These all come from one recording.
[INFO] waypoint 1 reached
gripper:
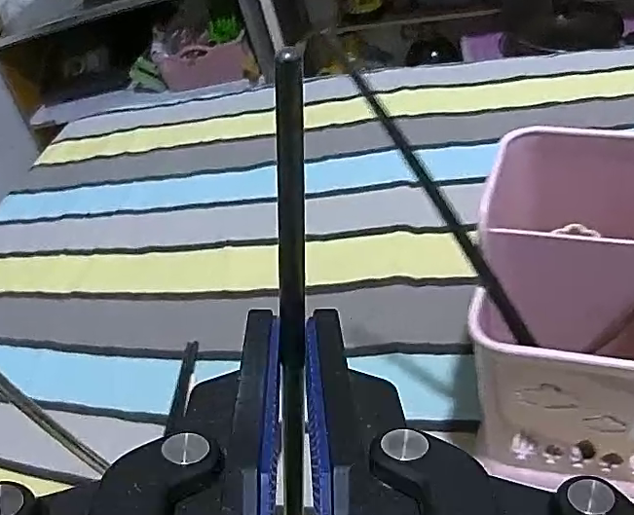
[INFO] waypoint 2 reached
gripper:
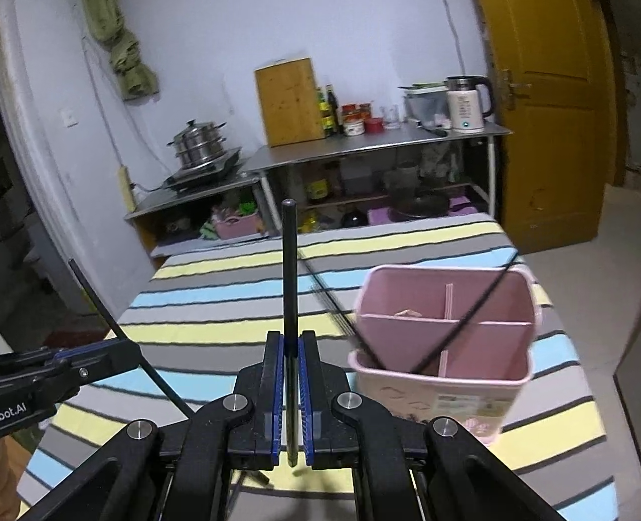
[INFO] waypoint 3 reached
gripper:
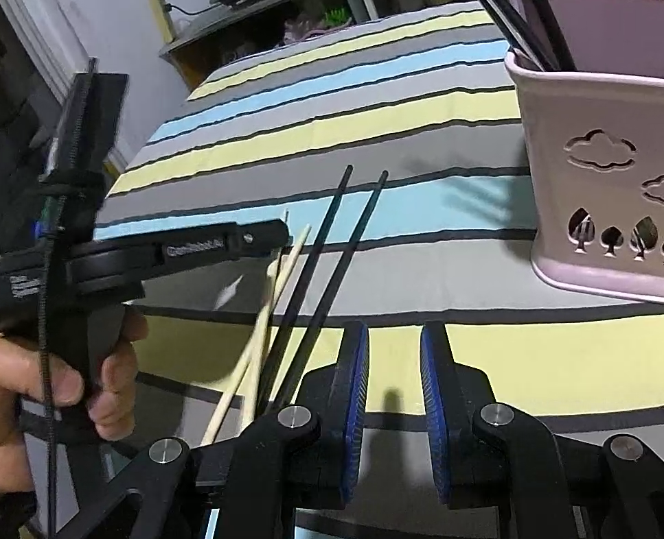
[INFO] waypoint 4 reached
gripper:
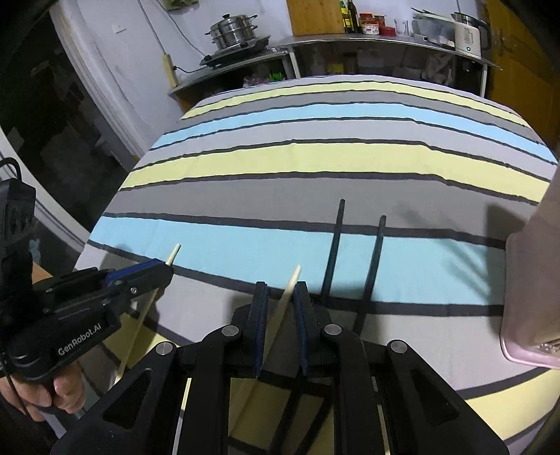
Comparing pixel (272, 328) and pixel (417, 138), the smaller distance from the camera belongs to pixel (272, 328).
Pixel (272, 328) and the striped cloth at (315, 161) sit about 145 mm from each other.
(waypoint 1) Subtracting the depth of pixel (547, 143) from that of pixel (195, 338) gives 151 mm.
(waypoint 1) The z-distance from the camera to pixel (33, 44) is 1413 mm.
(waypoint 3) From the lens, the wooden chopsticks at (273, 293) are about 257 mm away.
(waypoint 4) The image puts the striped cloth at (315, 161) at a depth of 187 mm.
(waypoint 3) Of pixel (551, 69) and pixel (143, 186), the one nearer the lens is pixel (551, 69).
